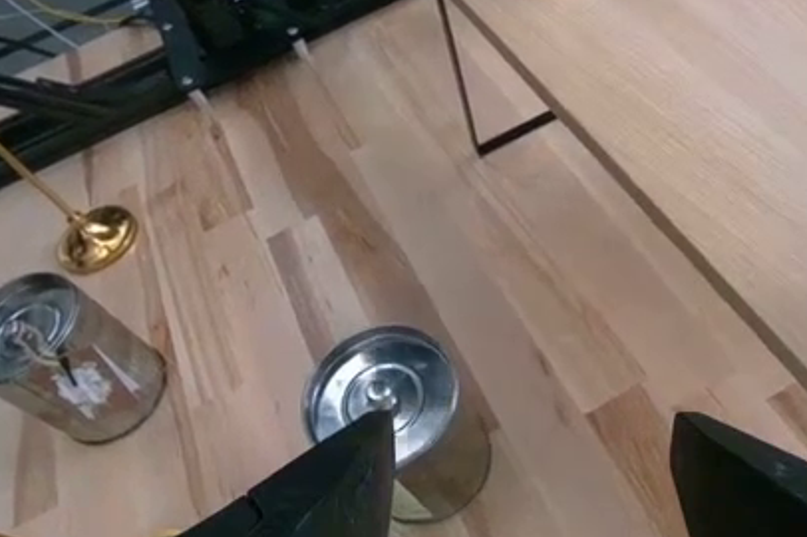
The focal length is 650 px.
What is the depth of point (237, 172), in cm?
54.3
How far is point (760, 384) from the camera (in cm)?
36.4
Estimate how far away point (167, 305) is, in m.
0.48
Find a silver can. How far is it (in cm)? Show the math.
Pixel: (48, 353)
Edge pixels: (32, 413), (94, 300)
Apparent size = √((94 − 32)² + (413 − 300)²) = 129 px
Actual size ≈ 7.4 cm
Depth = focal length × actual size / apparent size = 650 × 7.4 / 129 = 37.3 cm
